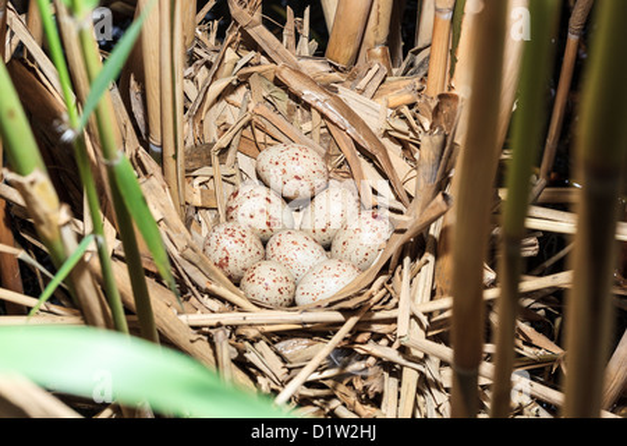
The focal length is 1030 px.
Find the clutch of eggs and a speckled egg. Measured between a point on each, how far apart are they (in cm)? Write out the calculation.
Clutch of eggs: at (289, 243), depth ≈ 57.1 cm
Speckled egg: at (293, 170), depth ≈ 58.5 cm
Difference in the image plane ≈ 4.1 cm
Depth difference = 58.5 − 57.1 = 1.4 cm
Total distance = √(difference in the image plane² + depth difference²) = √(4.1² + 1.4²) = 4.3 cm
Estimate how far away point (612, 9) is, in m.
0.29
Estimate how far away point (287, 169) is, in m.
0.59
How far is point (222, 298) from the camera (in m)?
0.51
